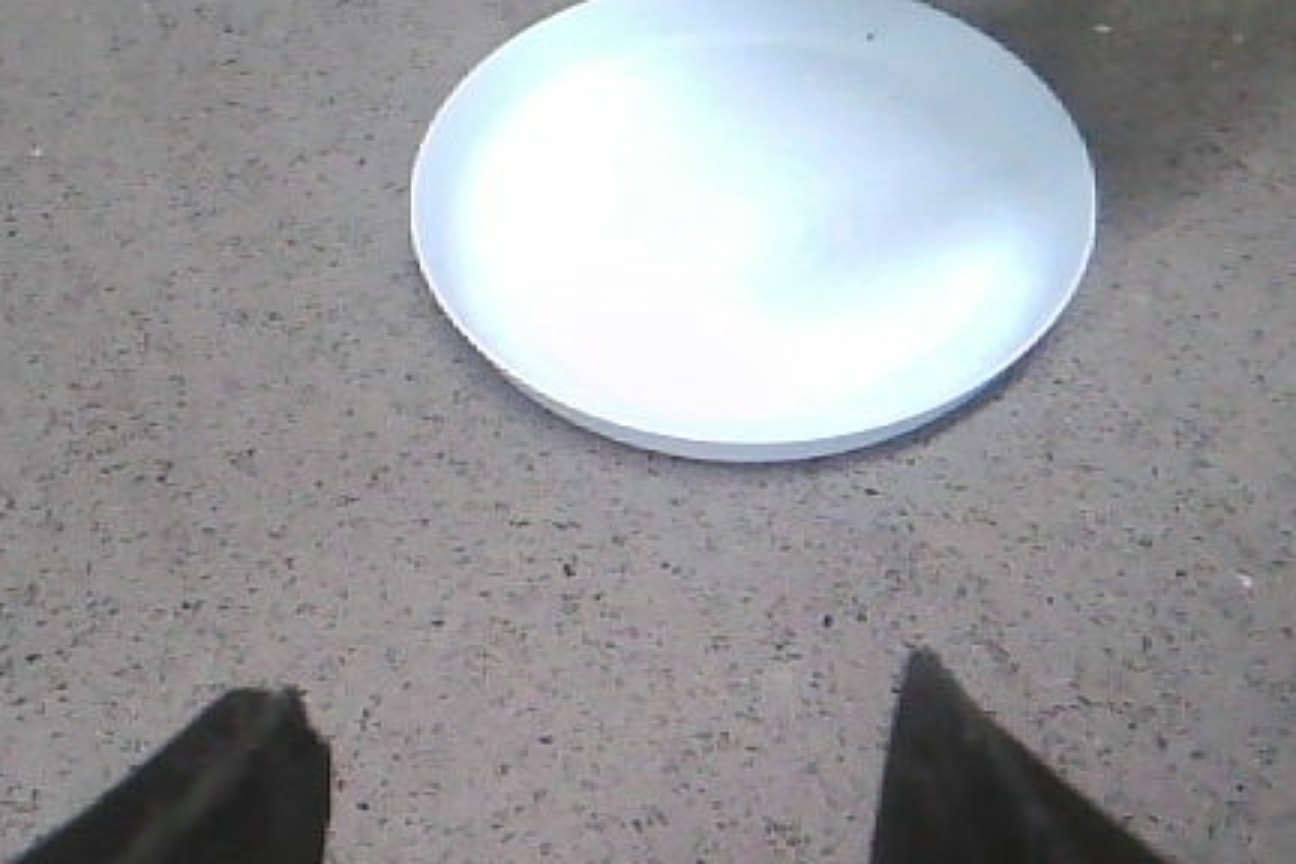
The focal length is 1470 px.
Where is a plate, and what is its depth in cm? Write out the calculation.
Location: (751, 214)
Opposite edges: (412, 217), (1093, 217)
Span in the image = 1093 - 412 = 681 px
Physical span: about 18.2 cm
Depth = focal length * physical span / span in the image = 1470 * 18.2 / 681 = 39.3 cm
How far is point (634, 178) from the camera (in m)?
0.427
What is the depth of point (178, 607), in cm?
34.9
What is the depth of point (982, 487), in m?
0.359
